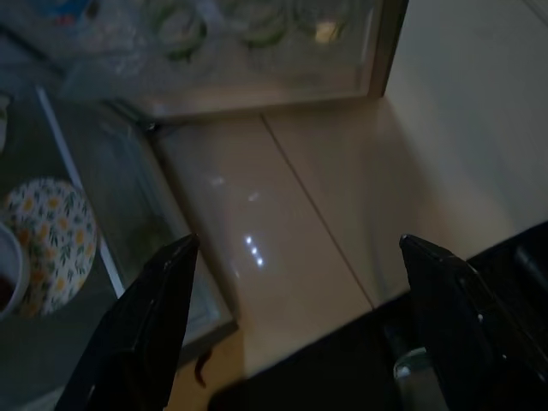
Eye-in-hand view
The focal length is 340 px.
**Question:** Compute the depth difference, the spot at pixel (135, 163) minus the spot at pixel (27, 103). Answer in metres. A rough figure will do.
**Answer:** 0.18 m.

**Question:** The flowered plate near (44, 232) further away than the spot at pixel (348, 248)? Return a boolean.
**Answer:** False

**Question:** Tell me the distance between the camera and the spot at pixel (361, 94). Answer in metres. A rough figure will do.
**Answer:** Somewhere near 0.67 m.

